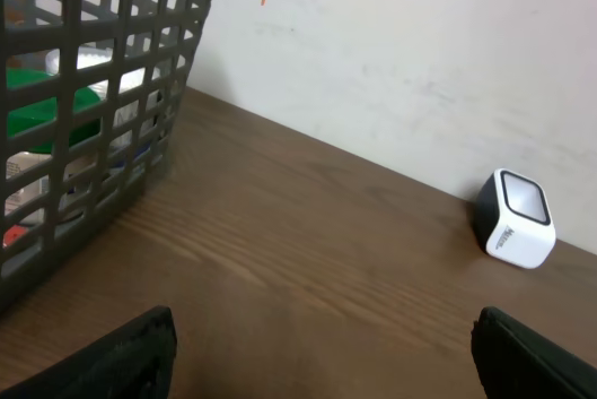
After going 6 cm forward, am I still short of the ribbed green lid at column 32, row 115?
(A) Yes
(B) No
A

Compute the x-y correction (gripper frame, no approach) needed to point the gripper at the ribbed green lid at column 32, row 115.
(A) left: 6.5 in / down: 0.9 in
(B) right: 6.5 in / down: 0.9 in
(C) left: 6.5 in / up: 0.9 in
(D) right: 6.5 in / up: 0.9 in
C

